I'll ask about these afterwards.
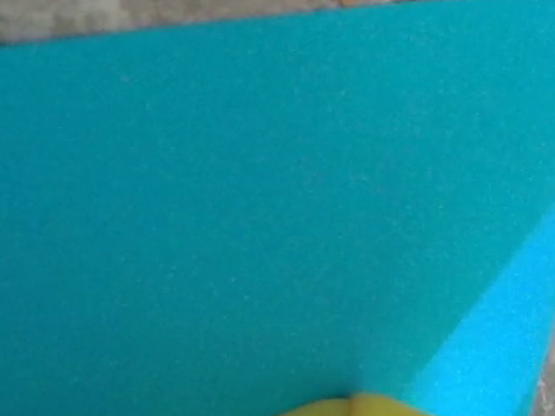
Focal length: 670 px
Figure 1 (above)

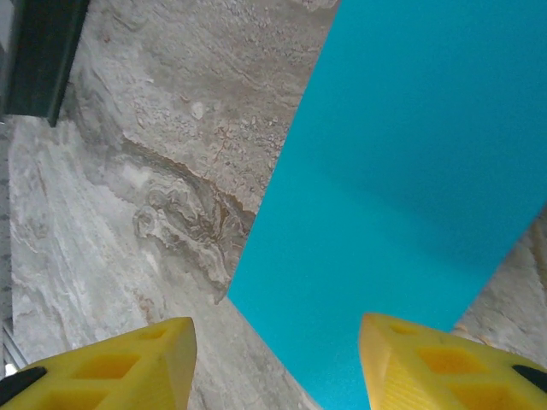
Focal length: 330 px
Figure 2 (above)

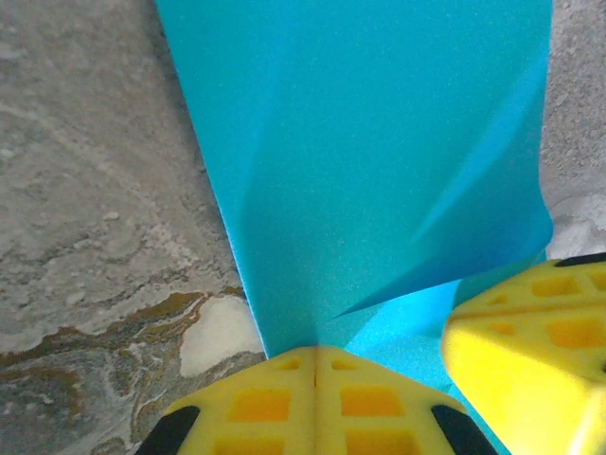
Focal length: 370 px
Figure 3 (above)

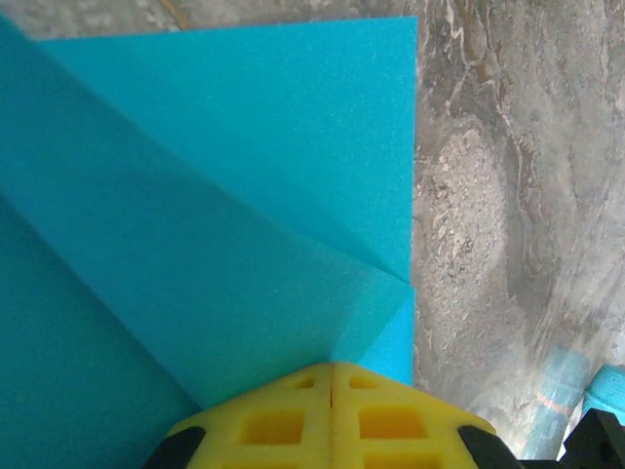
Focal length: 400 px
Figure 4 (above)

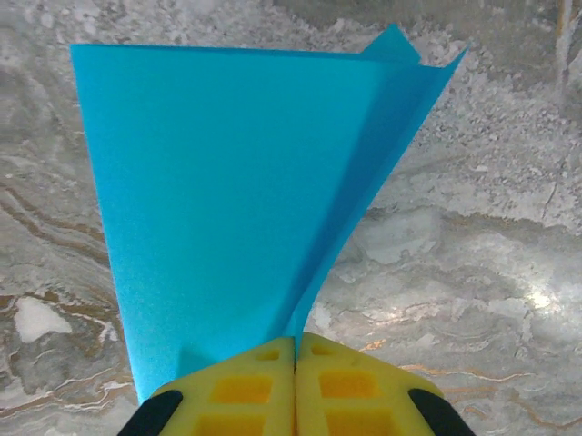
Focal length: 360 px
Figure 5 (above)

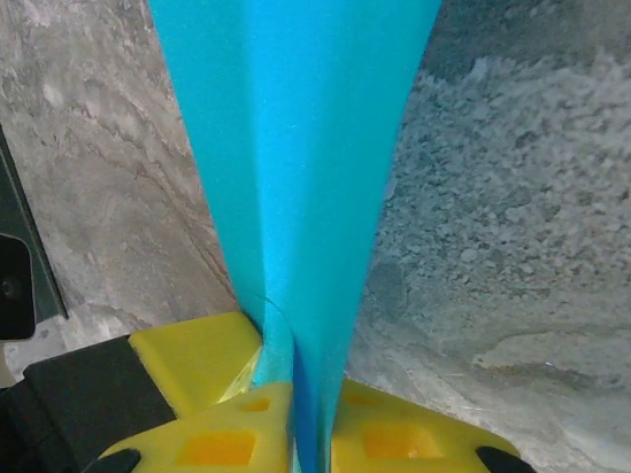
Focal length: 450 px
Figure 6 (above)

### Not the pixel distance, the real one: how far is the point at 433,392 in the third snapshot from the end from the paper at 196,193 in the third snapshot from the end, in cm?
12.2 cm.

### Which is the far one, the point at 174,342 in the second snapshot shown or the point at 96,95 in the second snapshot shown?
The point at 96,95 in the second snapshot shown.

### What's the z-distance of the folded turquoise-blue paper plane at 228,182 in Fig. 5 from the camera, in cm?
10.4 cm.

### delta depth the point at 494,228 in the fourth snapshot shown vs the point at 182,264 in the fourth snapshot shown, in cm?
8.0 cm.

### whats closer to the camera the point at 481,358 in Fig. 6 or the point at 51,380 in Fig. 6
The point at 481,358 in Fig. 6.

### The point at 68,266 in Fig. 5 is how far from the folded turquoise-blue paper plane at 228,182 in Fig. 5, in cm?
6.9 cm.

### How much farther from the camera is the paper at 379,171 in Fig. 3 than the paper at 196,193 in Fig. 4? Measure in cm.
2.5 cm.

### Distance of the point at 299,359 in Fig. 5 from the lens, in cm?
7.6 cm.

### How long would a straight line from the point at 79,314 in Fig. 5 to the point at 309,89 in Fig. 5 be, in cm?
11.3 cm.

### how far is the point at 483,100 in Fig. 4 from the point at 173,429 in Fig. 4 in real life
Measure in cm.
11.0 cm.

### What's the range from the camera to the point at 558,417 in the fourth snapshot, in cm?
36.0 cm.

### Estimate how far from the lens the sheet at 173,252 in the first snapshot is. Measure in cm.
6.4 cm.

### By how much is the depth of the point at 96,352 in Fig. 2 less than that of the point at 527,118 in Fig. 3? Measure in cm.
3.3 cm.

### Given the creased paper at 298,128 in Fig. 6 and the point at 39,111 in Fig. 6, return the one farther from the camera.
The point at 39,111 in Fig. 6.

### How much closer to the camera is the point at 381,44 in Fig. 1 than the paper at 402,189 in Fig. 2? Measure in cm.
5.5 cm.

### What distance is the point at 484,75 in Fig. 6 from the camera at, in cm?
7.0 cm.

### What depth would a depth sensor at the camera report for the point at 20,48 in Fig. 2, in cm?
26.1 cm.

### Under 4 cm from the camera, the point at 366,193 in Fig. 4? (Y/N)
N.

